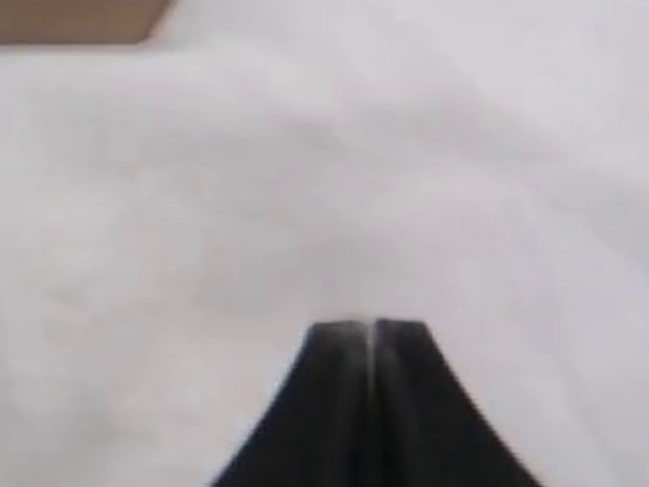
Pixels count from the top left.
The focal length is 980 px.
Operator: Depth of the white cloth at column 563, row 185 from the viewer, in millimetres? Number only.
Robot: 618
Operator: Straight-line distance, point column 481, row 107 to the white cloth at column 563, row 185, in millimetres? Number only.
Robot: 72
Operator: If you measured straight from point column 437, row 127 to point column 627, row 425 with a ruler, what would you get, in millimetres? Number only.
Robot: 194
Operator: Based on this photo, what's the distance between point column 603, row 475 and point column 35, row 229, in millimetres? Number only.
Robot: 300
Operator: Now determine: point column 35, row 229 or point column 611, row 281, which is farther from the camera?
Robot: point column 611, row 281
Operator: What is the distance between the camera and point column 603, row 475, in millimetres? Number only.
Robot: 504
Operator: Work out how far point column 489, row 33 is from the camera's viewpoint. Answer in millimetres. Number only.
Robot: 664
